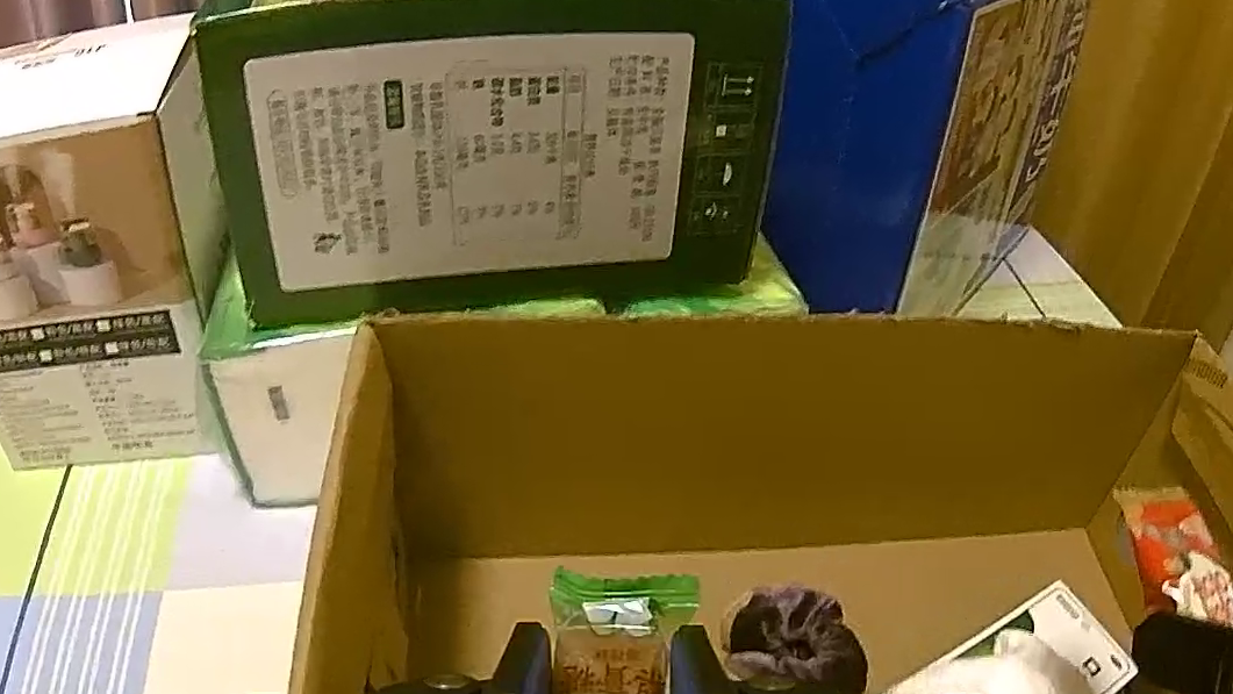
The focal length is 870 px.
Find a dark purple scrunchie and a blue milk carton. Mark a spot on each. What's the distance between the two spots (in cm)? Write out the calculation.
Dark purple scrunchie: pixel (783, 631), depth ≈ 31.3 cm
Blue milk carton: pixel (931, 59), depth ≈ 32.0 cm
Difference in the image plane ≈ 23.9 cm
Depth difference = 32.0 - 31.3 = 0.7 cm
Total distance = √(difference in the image plane² + depth difference²) = √(23.9² + 0.7²) = 23.9 cm
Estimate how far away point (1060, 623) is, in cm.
32.0
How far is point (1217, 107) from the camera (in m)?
0.62
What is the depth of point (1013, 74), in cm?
38.3
